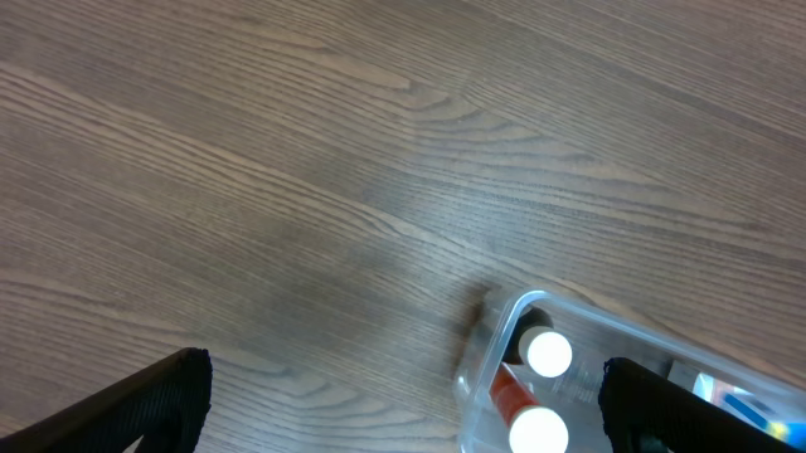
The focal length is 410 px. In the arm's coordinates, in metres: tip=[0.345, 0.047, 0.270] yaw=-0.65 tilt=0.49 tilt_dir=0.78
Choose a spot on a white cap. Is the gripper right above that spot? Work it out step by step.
White cap: at (538, 432)
Where the gripper would land: (380, 274)
Gap right in the image ≈ 0.090 m
Gap up in the image ≈ -0.081 m
Image right, in the arm's axes = (cos(yaw), sin(yaw)) = (cos(-0.65), sin(-0.65)) = (0.796, -0.605)
Image up, in the arm's axes = (-sin(yaw), cos(yaw)) = (0.605, 0.796)
Move = gap right * image right + gap up * image up = 0.090 * (0.796, -0.605) + (-0.081) * (0.605, 0.796) = (0.023, -0.119) m
New position = tip + move = (0.345, 0.047) + (0.023, -0.119) = (0.368, -0.072) m
Distance to move = sqrt(0.023^2 + (-0.119)^2) = 0.121 m
Lined up (within 0.02 m)? 0.121 >= 0.02, so no
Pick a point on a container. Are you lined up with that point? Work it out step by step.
Container: at (606, 337)
Where the gripper would land: (380, 274)
Gap right in the image ≈ 0.213 m
Gap up in the image ≈ -0.058 m
Image right, in the arm's axes = (cos(yaw), sin(yaw)) = (cos(-0.65), sin(-0.65)) = (0.796, -0.605)
Image up, in the arm's axes = (-sin(yaw), cos(yaw)) = (0.605, 0.796)
Move = gap right * image right + gap up * image up = 0.213 * (0.796, -0.605) + (-0.058) * (0.605, 0.796) = (0.134, -0.175) m
New position = tip + move = (0.345, 0.047) + (0.134, -0.175) = (0.479, -0.128) m
Distance to move = sqrt(0.134^2 + (-0.175)^2) = 0.220 m
Lined up (within 0.02 m)? 0.220 >= 0.02, so no
